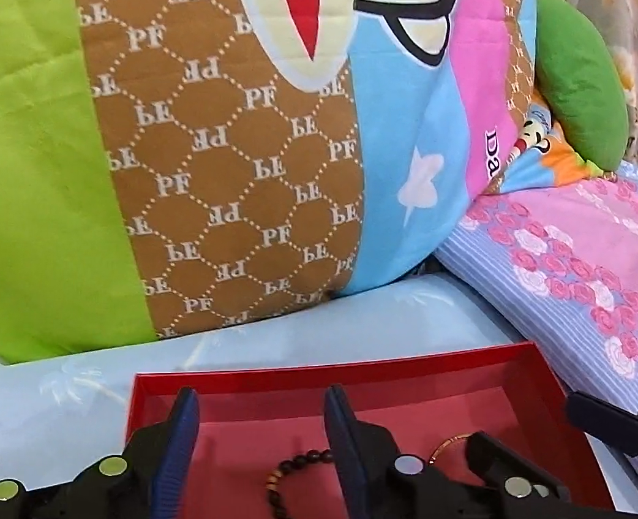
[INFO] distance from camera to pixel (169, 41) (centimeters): 14.6
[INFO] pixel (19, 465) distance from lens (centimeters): 14.1
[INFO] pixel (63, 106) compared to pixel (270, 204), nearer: pixel (63, 106)
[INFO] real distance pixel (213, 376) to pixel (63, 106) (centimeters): 15.2
